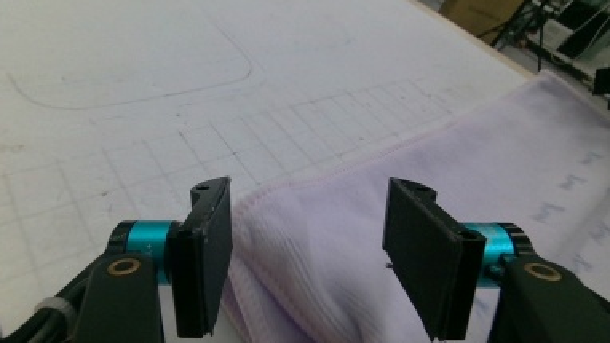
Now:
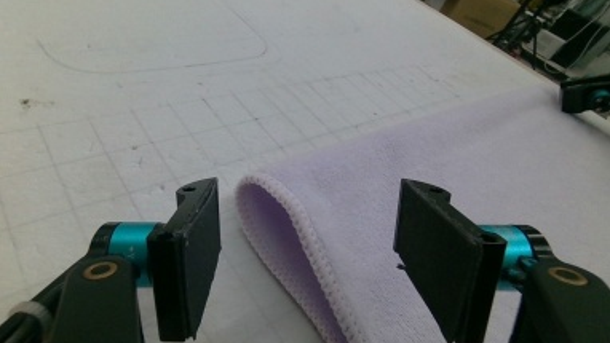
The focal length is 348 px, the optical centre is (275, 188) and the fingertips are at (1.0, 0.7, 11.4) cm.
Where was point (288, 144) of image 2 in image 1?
[266, 180]
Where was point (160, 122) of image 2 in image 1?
[133, 162]
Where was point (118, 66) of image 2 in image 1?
[93, 99]
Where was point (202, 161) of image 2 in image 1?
[174, 206]
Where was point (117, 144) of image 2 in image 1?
[86, 191]
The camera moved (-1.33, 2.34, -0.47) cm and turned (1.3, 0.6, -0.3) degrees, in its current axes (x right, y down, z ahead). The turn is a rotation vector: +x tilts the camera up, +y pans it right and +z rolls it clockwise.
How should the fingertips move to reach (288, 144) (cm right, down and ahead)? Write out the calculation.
Same point in image 1: (266, 180)
Lens distortion: small
Corrected for the turn = (266, 180) rotated by (-1.3, -0.6, 0.3) degrees = (262, 188)
Disparity in y = 188 - 144 = 44 px
Pixels from centre = 188 - 188 = 0 px
Depth = (focal length * move down - pixels from centre * move ahead) / disparity = (348 * 2.34 - 0 * (-0.47)) / 44 = (814.32 - 0) / 44 = 814.32 / 44 = 18.5 cm
Right of the camera = (x - centre x) * depth / focal length = (288 - 275) * 18.5 / 348 = 0.7 cm
Down from the camera = (y - centre y) * depth / focal length = (144 - 188) * 18.5 / 348 = -2.3 cm
From the fingertips = (right, down, depth) - fingertips = (0.7, -2.3, 18.5) - (1.0, 0.7, 11.4) = (-0.3, -3.0, 7.1) cm
Would the fingertips close on that exact spot? no
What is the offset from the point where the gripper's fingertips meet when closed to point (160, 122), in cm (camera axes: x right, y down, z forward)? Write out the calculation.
Same point in image 1: (133, 162)
Lens distortion: small
Corrected for the turn = (133, 162) rotated by (-1.3, -0.6, 0.3) degrees = (129, 169)
Disparity in y = 169 - 122 = 47 px
Pixels from centre = 169 - 188 = -19 px
Depth = (focal length * move down - pixels from centre * move ahead) / disparity = (348 * 2.34 - (-19) * (-0.47)) / 47 = (814.32 - 8.93) / 47 = 805.39 / 47 = 17.1 cm
Right of the camera = (x - centre x) * depth / focal length = (160 - 275) * 17.1 / 348 = -5.7 cm
Down from the camera = (y - centre y) * depth / focal length = (122 - 188) * 17.1 / 348 = -3.2 cm
From the fingertips = (right, down, depth) - fingertips = (-5.7, -3.2, 17.1) - (1.0, 0.7, 11.4) = (-6.7, -3.9, 5.7) cm
Would the fingertips close on that exact spot? no
